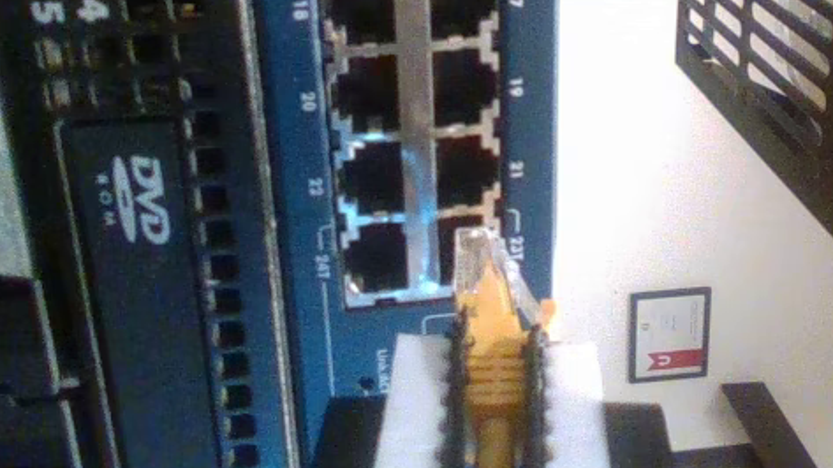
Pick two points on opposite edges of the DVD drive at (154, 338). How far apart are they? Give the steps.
Physical size ≈ 1.5 cm
Endpoints: (101, 348), (203, 330)
Size in pixels = √((203 − 101)² + (348 − 330)²) = 104 px
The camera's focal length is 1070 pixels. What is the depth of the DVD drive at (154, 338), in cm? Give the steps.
Depth = focal length × physical size / size in pixels = 1070 × 1.5 / 104 = 15.4 cm
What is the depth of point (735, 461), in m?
4.907
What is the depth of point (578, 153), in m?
4.492
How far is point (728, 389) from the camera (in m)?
5.200
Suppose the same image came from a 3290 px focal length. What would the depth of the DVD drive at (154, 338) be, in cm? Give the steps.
Depth = focal length × physical size / size in pixels = 3290 × 1.5 / 104 = 47.5 cm
